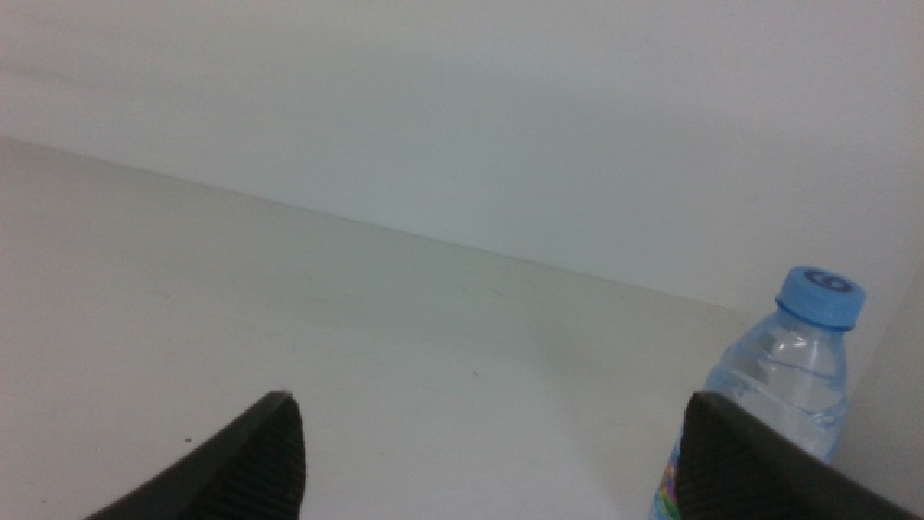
Laterally, the bottle at <777, 374> lies away from the gripper tips by 12.4 cm right.
The distance from the camera to the blue cap at <819, 295> is 25.4 cm.
The horizontal offset in the image from the tool tip to the blue cap at <819, 295> is 13.1 cm right.
